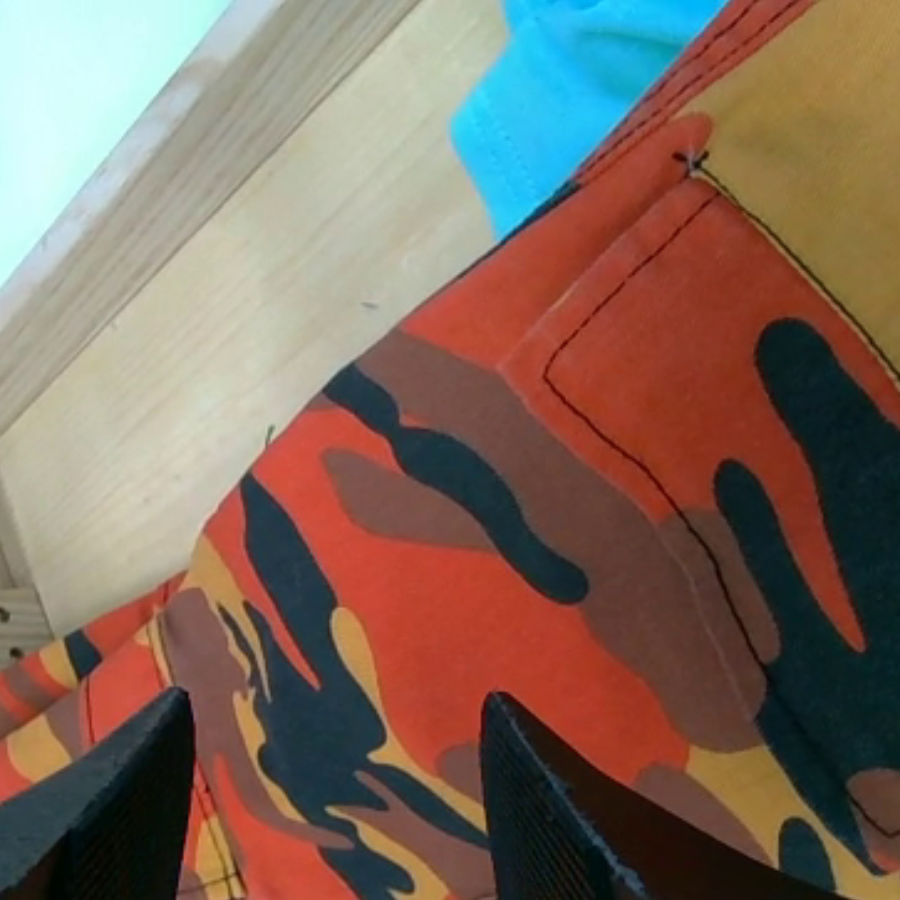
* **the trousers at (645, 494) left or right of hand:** right
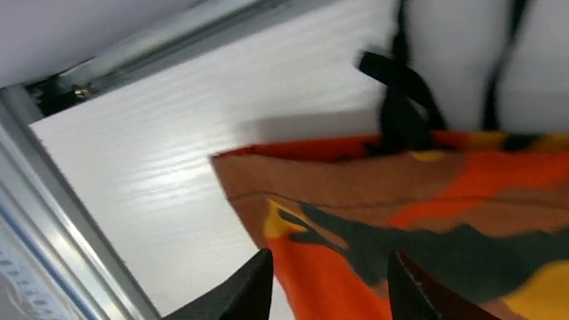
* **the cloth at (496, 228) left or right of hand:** right
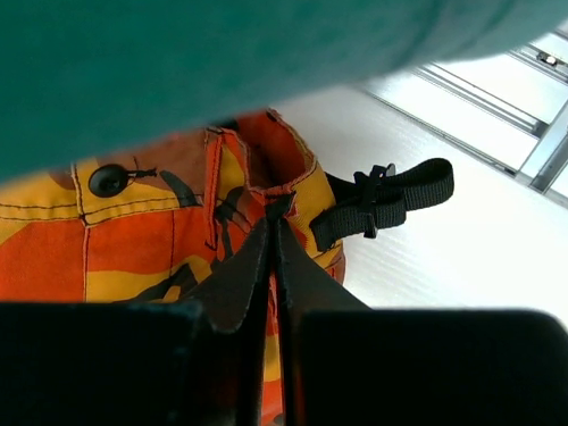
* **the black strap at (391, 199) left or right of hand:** right
